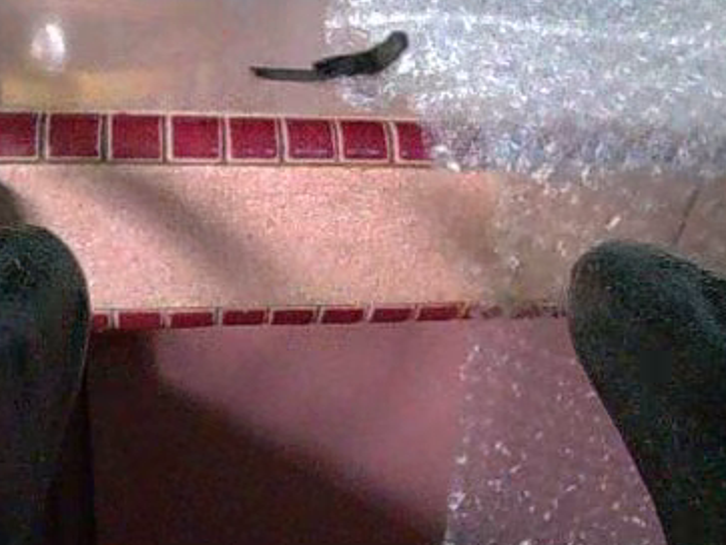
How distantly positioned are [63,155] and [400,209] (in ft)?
0.38

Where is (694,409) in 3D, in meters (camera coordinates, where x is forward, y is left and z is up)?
(0.080, -0.031, -0.013)

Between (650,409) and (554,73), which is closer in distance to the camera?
(650,409)

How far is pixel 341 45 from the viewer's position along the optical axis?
0.34 metres

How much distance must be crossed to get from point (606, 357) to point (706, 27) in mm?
299

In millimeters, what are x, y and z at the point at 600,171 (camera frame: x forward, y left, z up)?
(288, -81, 35)

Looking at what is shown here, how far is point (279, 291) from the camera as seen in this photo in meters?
0.30

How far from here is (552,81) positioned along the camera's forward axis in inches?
11.98

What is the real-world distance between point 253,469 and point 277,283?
126 mm

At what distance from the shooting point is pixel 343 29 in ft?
1.11

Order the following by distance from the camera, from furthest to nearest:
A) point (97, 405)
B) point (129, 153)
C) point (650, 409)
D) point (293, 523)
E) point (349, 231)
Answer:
1. point (293, 523)
2. point (97, 405)
3. point (349, 231)
4. point (129, 153)
5. point (650, 409)

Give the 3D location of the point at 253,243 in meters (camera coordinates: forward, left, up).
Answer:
(0.286, 0.039, 0.011)

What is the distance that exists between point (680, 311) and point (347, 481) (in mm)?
321

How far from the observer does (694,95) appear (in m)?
0.31

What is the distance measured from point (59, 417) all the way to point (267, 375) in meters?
0.26

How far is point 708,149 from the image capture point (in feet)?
0.97

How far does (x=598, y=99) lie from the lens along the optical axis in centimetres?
30.0

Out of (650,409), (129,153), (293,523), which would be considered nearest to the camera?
(650,409)

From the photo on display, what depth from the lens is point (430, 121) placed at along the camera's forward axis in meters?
0.29

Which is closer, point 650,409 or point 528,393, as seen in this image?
point 650,409

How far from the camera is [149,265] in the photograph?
11.11 inches

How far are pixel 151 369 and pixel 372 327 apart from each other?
0.299 ft

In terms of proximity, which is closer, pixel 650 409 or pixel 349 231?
pixel 650 409
